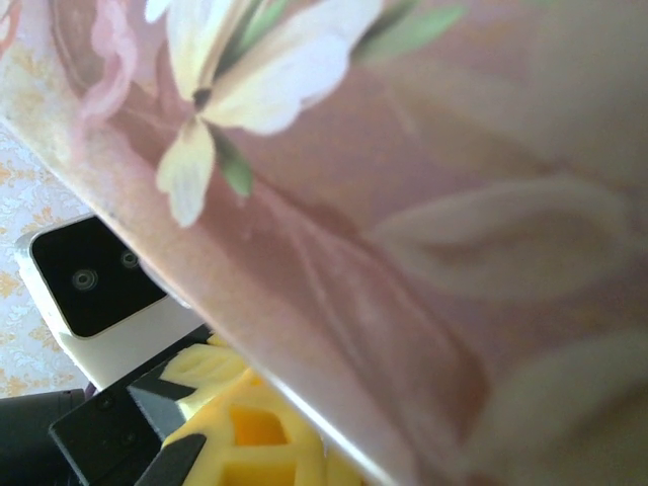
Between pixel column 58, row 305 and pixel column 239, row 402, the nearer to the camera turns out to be pixel column 239, row 402.
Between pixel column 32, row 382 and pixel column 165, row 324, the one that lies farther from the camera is pixel column 32, row 382.
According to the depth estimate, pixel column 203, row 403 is 4.1in from the camera.
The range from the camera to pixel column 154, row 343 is 6.2in.
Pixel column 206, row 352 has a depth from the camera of 5.3in.
